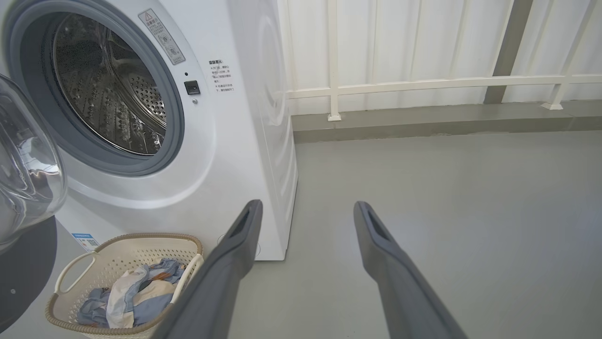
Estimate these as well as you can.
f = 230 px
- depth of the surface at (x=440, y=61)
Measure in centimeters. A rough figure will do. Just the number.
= 101
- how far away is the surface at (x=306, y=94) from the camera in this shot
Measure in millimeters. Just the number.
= 1059
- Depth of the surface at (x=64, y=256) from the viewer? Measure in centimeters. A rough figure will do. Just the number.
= 68
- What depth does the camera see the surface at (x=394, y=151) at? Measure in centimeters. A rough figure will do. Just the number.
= 101
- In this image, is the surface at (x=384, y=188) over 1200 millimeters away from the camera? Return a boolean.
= False
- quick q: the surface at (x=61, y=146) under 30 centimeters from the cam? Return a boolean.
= False
